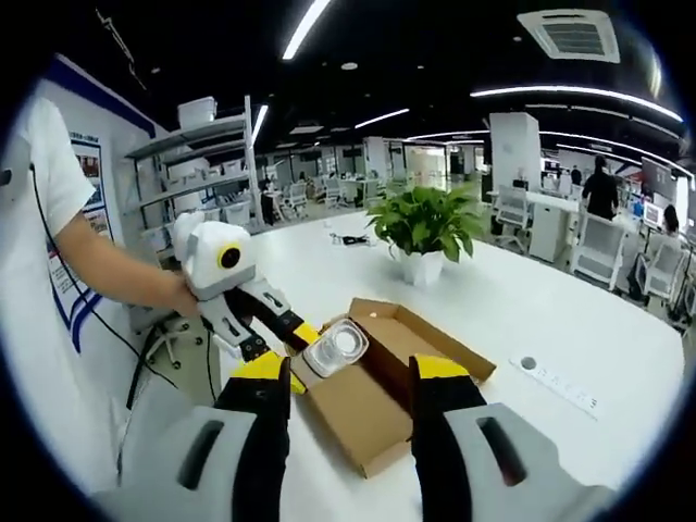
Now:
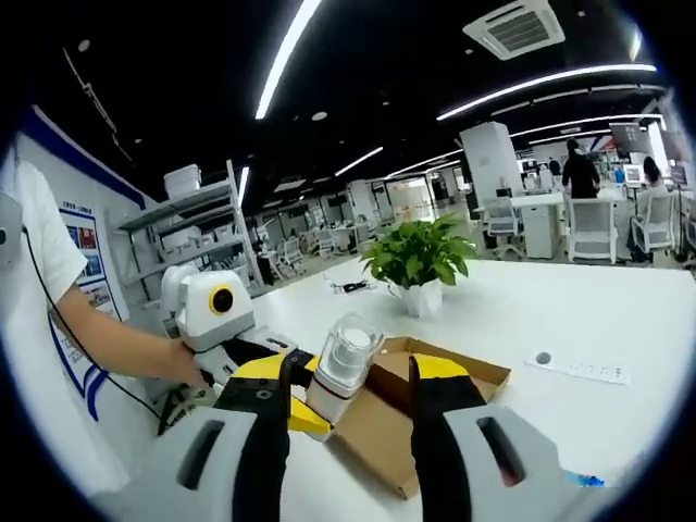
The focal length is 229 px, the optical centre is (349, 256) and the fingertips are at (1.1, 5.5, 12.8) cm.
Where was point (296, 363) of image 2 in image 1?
[287, 326]
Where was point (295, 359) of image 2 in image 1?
[287, 321]
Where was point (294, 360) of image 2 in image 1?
[285, 322]
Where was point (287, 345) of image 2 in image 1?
[282, 304]
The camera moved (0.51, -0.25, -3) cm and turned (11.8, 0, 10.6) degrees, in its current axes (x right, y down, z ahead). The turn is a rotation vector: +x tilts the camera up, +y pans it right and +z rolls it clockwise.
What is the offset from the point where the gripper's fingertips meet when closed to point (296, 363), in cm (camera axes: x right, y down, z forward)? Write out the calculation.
Same point in image 1: (287, 326)
Lens distortion: too large to triangulate
Depth ≈ 18.1 cm
Right of the camera ≈ -4.6 cm
Down from the camera ≈ 9.4 cm
From the fingertips = (right, down, depth) - fingertips = (-4.6, 9.4, 18.1) - (1.1, 5.5, 12.8) = (-5.7, 3.9, 5.3) cm
Between the fingers? no
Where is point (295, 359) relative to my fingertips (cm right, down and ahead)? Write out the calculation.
Same point in image 1: (287, 321)
Lens distortion: too large to triangulate
Depth ≈ 18.6 cm
Right of the camera ≈ -4.8 cm
Down from the camera ≈ 9.2 cm
From the fingertips = (right, down, depth) - fingertips = (-4.8, 9.2, 18.6) - (1.1, 5.5, 12.8) = (-5.9, 3.7, 5.8) cm
Between the fingers? no
